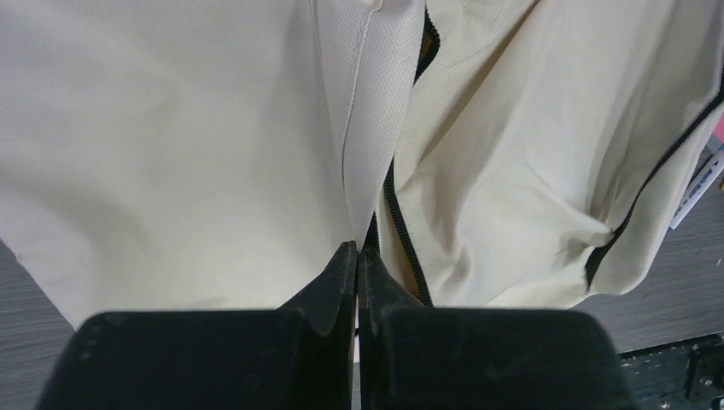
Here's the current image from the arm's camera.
camera to pixel <140, 290> distance pls
Use millimeters. Roughly is fine.
=> 256 millimeters
How far is pixel <267, 113> from where the picture was taken, in millimeters? Roughly is fine.
=> 232 millimeters
Along the viewing direction, how far away is pixel <481, 231>, in millimeters? Roughly is fine.
=> 274 millimeters
Say which is nearer to the lens: pixel <71, 115> or pixel <658, 68>.
=> pixel <71, 115>
How far is pixel <123, 17> from me, looking through this camera, in millimeters? Roughly is fine.
=> 202 millimeters
Please estimate how far pixel <481, 231> lies from pixel <441, 289>. Use millimeters. Roughly is fine.
=> 54 millimeters
What's the camera's distance to pixel <441, 289>, in millimeters? Roughly is fine.
=> 284 millimeters
